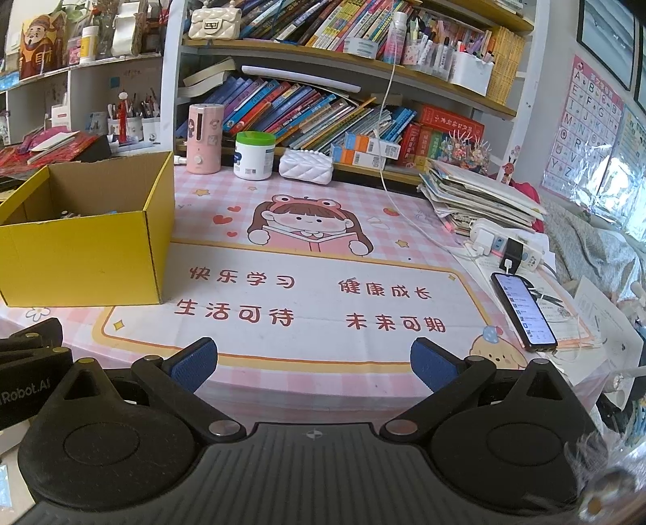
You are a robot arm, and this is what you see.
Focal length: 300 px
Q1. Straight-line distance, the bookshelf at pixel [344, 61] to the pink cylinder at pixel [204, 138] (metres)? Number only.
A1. 0.422

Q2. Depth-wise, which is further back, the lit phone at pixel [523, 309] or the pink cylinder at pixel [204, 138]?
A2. pink cylinder

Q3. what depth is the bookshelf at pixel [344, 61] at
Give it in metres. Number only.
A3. 0.669

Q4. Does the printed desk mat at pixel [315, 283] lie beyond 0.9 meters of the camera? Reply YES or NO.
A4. NO

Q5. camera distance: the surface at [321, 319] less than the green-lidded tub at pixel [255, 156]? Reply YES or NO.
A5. YES

